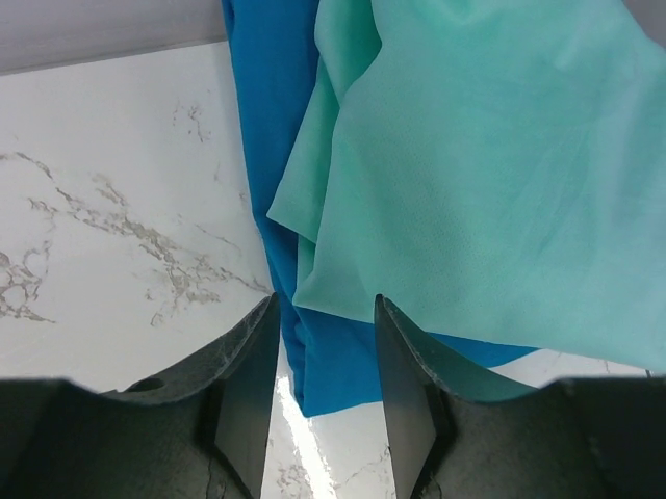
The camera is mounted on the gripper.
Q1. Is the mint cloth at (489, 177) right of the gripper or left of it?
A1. right

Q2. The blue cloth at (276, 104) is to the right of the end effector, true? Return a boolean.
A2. false

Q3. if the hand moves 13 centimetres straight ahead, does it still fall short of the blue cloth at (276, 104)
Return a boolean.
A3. false

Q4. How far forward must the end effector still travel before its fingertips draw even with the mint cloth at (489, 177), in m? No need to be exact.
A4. approx. 0.06 metres

